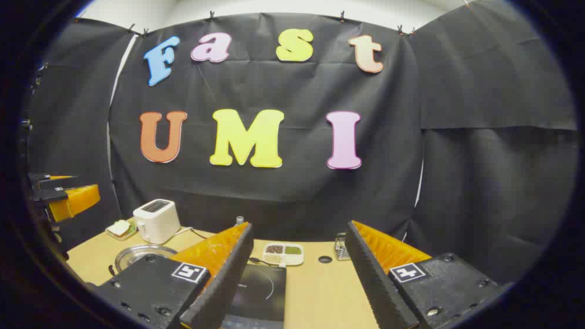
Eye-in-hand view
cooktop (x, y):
(x=258, y=295)
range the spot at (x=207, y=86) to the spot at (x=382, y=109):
94.3 cm
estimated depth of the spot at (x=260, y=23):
86.4 cm
